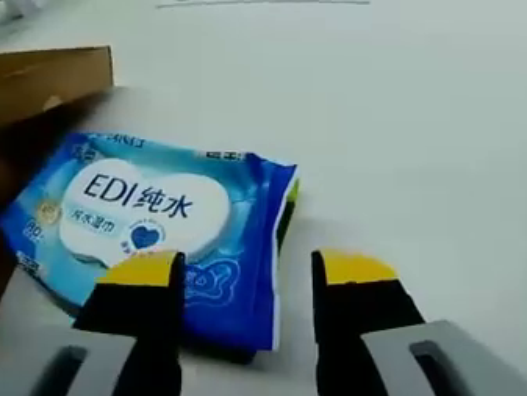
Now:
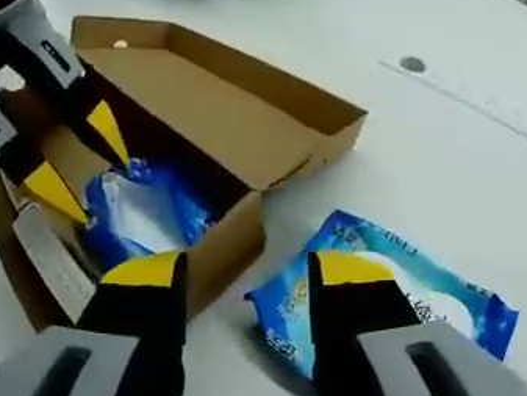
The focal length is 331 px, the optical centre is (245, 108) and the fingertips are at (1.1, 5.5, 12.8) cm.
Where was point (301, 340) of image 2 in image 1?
[47, 256]
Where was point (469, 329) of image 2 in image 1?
[226, 203]
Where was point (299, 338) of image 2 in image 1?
[45, 255]
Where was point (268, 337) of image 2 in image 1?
[19, 260]
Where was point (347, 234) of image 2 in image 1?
[85, 152]
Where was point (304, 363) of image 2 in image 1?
[48, 277]
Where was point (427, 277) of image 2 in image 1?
[160, 163]
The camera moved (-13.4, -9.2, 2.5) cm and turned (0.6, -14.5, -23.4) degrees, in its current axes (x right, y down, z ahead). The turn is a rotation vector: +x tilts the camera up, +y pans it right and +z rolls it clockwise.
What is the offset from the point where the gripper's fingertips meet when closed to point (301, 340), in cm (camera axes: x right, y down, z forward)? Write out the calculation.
Match in image 1: (47, 256)
Lens distortion: too large to triangulate
Depth by eye ≈ 15.5 cm
Right of the camera ≈ 3.2 cm
Down from the camera ≈ 13.4 cm
Offset = (right, down, depth) - fingertips = (3.2, 13.4, 15.5) - (1.1, 5.5, 12.8) = (2.1, 7.9, 2.7) cm
Is that point where the fingertips would close? no
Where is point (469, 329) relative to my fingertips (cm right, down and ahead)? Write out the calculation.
Match in image 1: (226, 203)
Lens distortion: too large to triangulate
Depth by eye ≈ 14.0 cm
Right of the camera ≈ 14.5 cm
Down from the camera ≈ 14.3 cm
Offset = (right, down, depth) - fingertips = (14.5, 14.3, 14.0) - (1.1, 5.5, 12.8) = (13.4, 8.8, 1.2) cm
Is that point where the fingertips would close? no
